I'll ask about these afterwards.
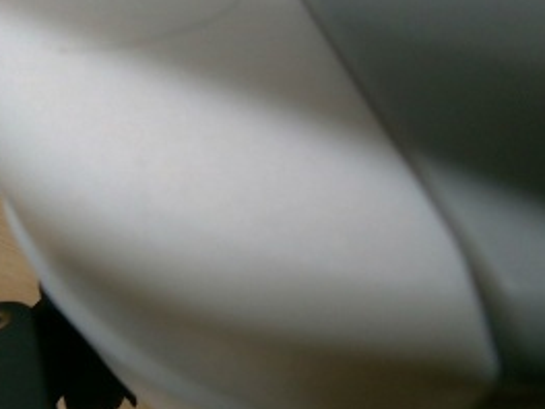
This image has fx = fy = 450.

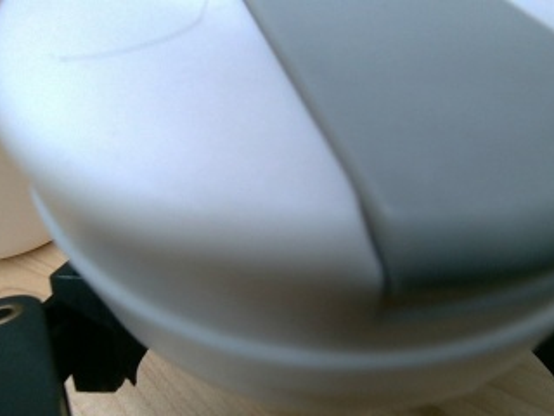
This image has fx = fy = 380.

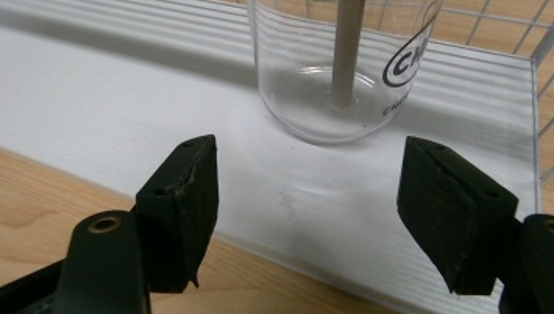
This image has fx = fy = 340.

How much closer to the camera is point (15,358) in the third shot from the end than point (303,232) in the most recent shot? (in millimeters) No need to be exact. 75
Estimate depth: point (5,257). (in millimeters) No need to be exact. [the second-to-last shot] 159
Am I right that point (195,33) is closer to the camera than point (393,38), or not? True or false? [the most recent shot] False
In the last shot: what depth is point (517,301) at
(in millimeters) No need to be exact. 66
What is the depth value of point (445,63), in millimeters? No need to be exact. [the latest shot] 190
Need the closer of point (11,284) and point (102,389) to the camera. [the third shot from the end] point (102,389)
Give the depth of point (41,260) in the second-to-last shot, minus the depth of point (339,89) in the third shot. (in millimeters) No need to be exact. 35
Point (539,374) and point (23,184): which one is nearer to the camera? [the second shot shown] point (539,374)
